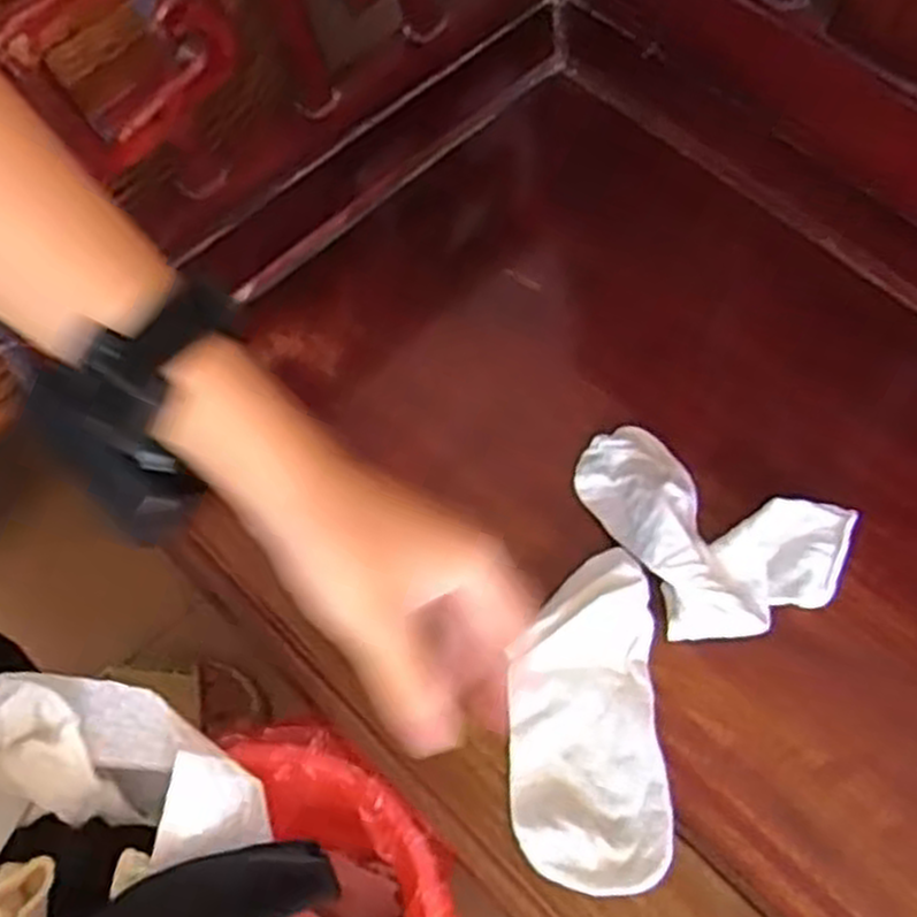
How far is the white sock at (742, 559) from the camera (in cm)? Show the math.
Opposite edges: (573, 486), (838, 589)
Actual span ≈ 15.6 cm
Apparent span = √((838 - 573)² + (589 - 486)²) = 284 px
Focal length ≈ 910 px
Depth = focal length × actual span / apparent span = 910 × 15.6 / 284 = 50.0 cm
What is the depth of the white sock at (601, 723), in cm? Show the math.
Opposite edges: (586, 561), (619, 898)
Actual span ≈ 17.1 cm
Apparent span = √((619 - 586)² + (898 - 561)²) = 339 px
Depth = focal length × actual span / apparent span = 910 × 17.1 / 339 = 45.9 cm
